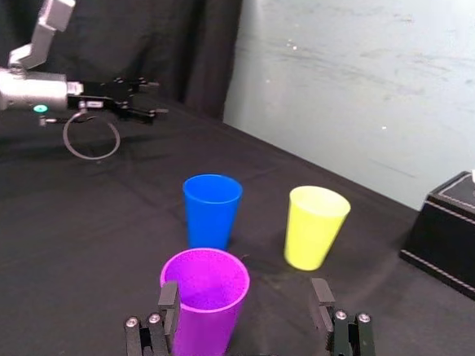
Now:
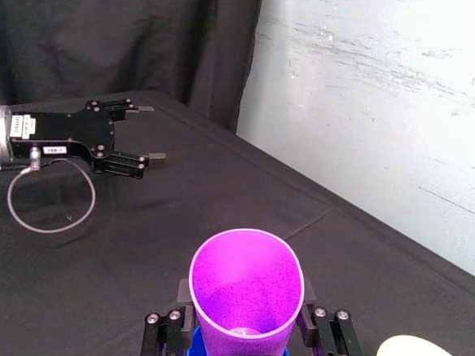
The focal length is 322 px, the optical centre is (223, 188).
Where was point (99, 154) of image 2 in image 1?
[124, 106]
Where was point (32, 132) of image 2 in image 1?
[81, 91]
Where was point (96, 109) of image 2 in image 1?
[120, 81]
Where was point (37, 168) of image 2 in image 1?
[84, 112]
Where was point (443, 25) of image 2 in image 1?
[372, 33]
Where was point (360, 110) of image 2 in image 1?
[320, 102]
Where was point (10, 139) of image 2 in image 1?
[68, 95]
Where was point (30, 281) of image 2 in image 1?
[76, 190]
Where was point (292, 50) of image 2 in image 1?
[266, 59]
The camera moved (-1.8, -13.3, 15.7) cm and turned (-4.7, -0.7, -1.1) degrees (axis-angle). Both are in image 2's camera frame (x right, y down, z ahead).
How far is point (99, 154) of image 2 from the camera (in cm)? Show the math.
Same point in image 1: (124, 106)
Lens distortion: small
Corrected for the turn = (124, 106) rotated by (4.7, 0.7, 1.1) degrees = (128, 76)
Shift in y = 76 - 154 = -78 px
Pixels from centre = 76 - 188 = -112 px
Depth = (focal length * move down - pixels from centre * move ahead) / shift = (322 * (-13.3) - (-112) * 15.7) / (-78) = (-4282.6 - (-1758.4)) / (-78) = -2524.2 / (-78) = 32.4 cm
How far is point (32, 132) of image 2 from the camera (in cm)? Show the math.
Same point in image 1: (81, 91)
Lens distortion: small
Corrected for the turn = (81, 91) rotated by (4.7, 0.7, 1.1) degrees = (84, 59)
Shift in y = 59 - 132 = -73 px
Pixels from centre = 59 - 188 = -129 px
Depth = (focal length * move down - pixels from centre * move ahead) / shift = (322 * (-13.3) - (-129) * 15.7) / (-73) = (-4282.6 - (-2025.3)) / (-73) = -2257.3 / (-73) = 30.9 cm
